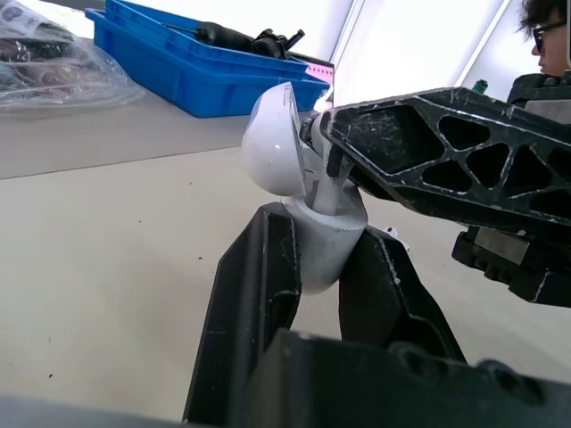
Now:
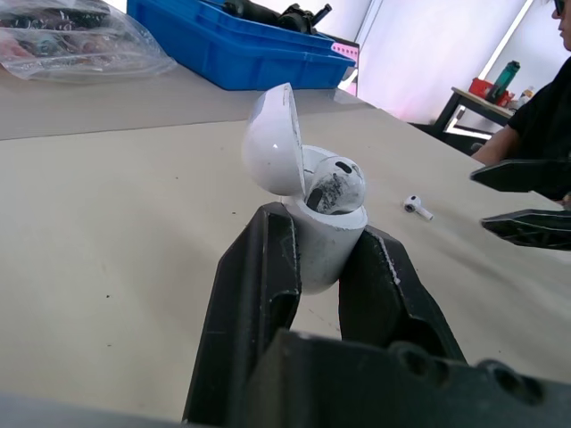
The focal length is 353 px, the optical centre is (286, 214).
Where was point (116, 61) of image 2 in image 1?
[77, 92]
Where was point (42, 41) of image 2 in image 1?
out of view
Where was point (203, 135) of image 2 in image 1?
[172, 169]
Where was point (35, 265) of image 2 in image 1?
out of view
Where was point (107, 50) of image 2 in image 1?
[68, 81]
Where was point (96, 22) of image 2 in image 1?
[57, 52]
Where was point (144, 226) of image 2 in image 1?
[102, 283]
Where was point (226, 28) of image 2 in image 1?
[196, 56]
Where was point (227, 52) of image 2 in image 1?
[198, 80]
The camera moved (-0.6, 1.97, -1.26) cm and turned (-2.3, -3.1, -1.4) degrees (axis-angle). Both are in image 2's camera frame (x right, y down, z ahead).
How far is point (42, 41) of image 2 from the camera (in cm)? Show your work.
Match in image 1: out of view, so can't triangulate
Estimated depth ≈ 30.7 cm
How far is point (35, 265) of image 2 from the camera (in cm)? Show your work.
Match in image 1: out of view, so can't triangulate
Estimated depth ≈ 16.1 cm
